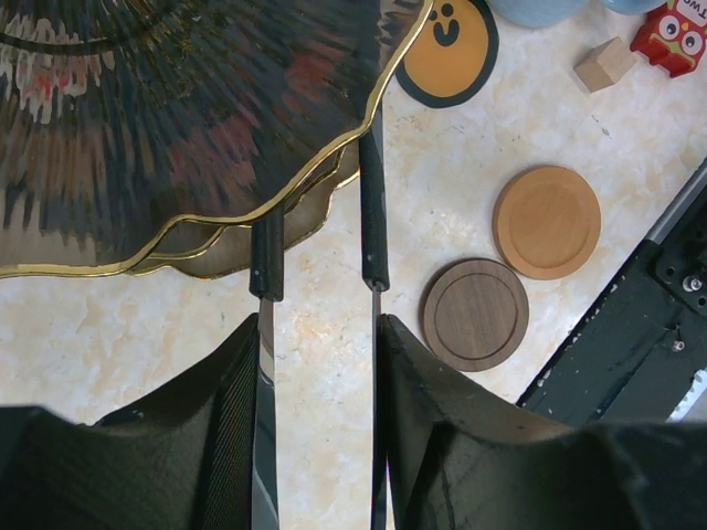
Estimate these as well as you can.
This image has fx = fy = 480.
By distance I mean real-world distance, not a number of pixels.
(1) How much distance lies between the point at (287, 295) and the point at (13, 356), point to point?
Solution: approx. 196 mm
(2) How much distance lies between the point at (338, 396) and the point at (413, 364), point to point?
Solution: approx. 277 mm
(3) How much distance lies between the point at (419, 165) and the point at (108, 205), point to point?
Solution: approx. 294 mm
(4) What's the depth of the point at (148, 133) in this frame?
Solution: approx. 96 mm
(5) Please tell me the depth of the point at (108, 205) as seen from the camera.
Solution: approx. 95 mm
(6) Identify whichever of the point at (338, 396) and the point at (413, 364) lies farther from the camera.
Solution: the point at (338, 396)
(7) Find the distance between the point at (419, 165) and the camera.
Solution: approx. 365 mm
